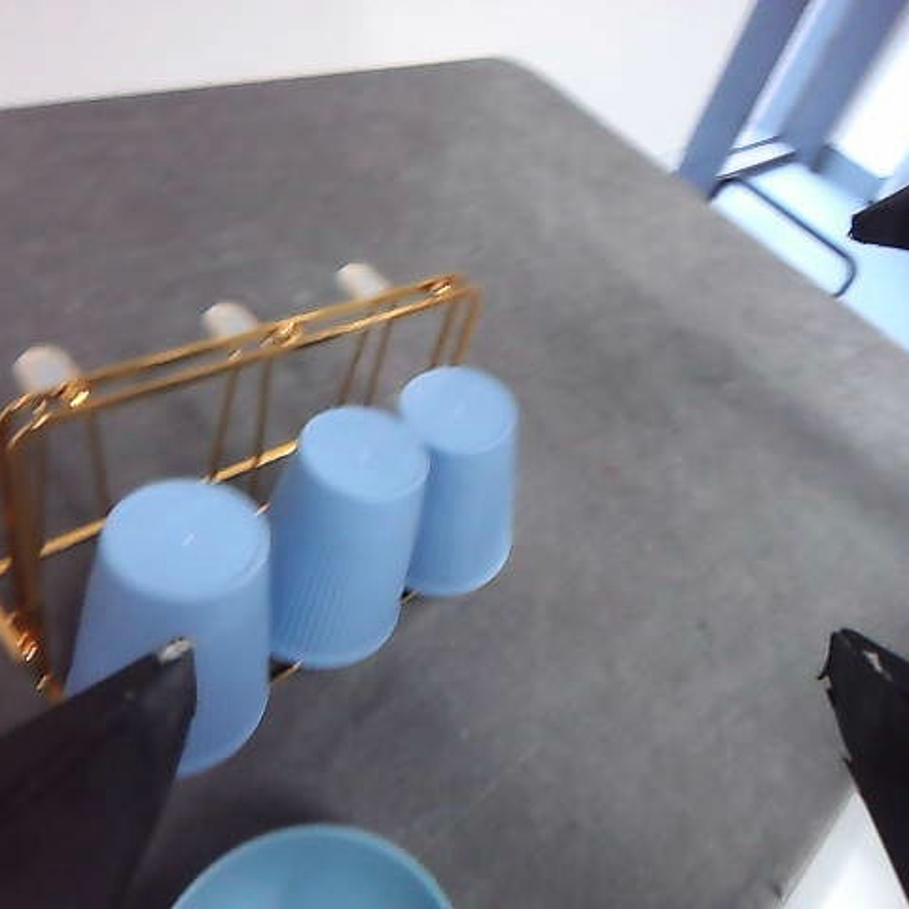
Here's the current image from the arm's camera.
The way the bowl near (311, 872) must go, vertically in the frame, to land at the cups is up.
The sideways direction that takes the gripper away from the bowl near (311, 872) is right.
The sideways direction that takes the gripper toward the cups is left.
